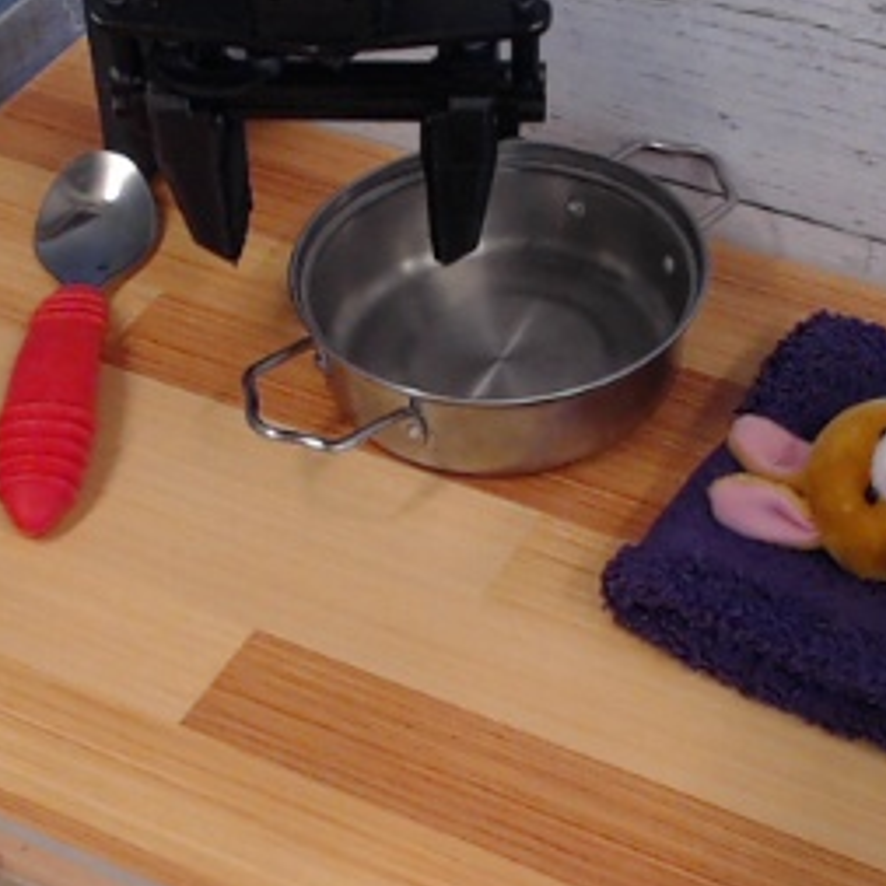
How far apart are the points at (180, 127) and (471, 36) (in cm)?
7.0
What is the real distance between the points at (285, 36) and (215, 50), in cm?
3.3
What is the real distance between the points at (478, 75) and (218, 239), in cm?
7.9
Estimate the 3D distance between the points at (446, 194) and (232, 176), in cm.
5.4
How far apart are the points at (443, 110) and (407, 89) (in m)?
0.012
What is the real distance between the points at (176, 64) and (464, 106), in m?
0.066
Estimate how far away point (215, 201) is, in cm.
50.2
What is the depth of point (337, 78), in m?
0.486
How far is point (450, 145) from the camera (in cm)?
48.5
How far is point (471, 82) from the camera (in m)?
0.479
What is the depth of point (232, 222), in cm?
51.3
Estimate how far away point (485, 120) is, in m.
0.479
